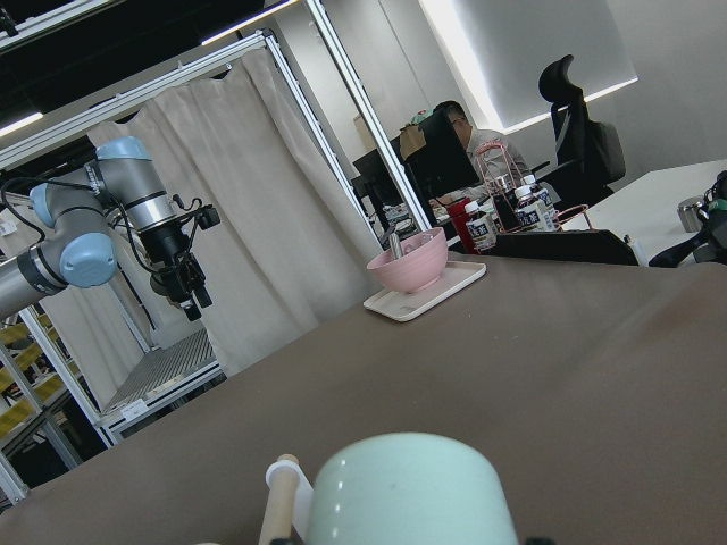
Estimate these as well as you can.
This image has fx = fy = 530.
**Question:** Out of pixel (x=662, y=453) and pixel (x=353, y=345), which one is the farther away? Reply in plain English.
**Answer:** The farther one is pixel (x=353, y=345).

**Question:** If I'm looking through this camera, how far away is pixel (x=479, y=393), in inches? Reply in plain English.
**Answer:** About 24.7 in.

**Question:** depth from camera for pixel (x=231, y=293)
Report lengths in inches. Reply in plain English.
**Answer:** That's 74.5 in.

**Question:** From pixel (x=479, y=393), how far is pixel (x=662, y=453), in inches? Reply in plain English.
**Answer:** Looks like 9.6 in.

**Question:** How much farther into the scene does pixel (x=324, y=319) lie than pixel (x=507, y=368), in inches? Reply in plain English.
**Answer:** Pixel (x=324, y=319) sits 51.4 in further back.

**Question:** Can you tell if pixel (x=420, y=214) is more than 100 in away from the camera?
**Answer:** no

